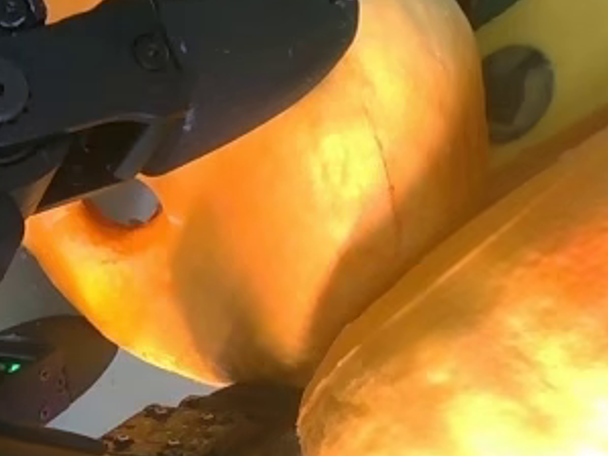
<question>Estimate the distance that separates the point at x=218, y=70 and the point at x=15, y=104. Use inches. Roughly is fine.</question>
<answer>1 in.</answer>
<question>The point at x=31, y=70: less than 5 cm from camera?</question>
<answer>No.</answer>
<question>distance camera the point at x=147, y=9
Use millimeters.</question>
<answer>89 mm.</answer>
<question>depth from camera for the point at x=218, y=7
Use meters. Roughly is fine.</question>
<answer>0.10 m.</answer>
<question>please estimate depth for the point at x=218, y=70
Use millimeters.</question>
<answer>94 mm.</answer>
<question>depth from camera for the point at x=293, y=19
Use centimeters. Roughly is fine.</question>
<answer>10 cm.</answer>
